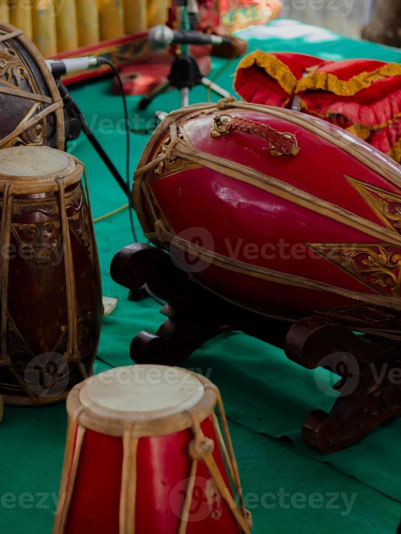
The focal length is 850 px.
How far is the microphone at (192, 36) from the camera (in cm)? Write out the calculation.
Opposite edges: (149, 41), (221, 36)
Real span across the line of sight ~ 31.6 cm
Span in the image = sqrt((221 - 149)**2 + (41 - 36)**2) = 72 px
Distance = focal length * real span / span in the image = 850 * 31.6 / 72 = 373.1 cm
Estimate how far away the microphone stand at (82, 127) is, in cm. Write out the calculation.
Opposite edges: (56, 81), (130, 198)
Real span across the line of sight ~ 43.8 cm
Span in the image = sqrt((130 - 56)**2 + (198 - 81)**2) = 138 px
Distance = focal length * real span / span in the image = 850 * 43.8 / 138 = 269.8 cm
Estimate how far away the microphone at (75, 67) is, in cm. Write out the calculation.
Opposite edges: (48, 66), (106, 61)
Real span across the line of sight ~ 19.0 cm
Span in the image = sqrt((106 - 48)**2 + (66 - 61)**2) = 58 px
Distance = focal length * real span / span in the image = 850 * 19.0 / 58 = 278.4 cm
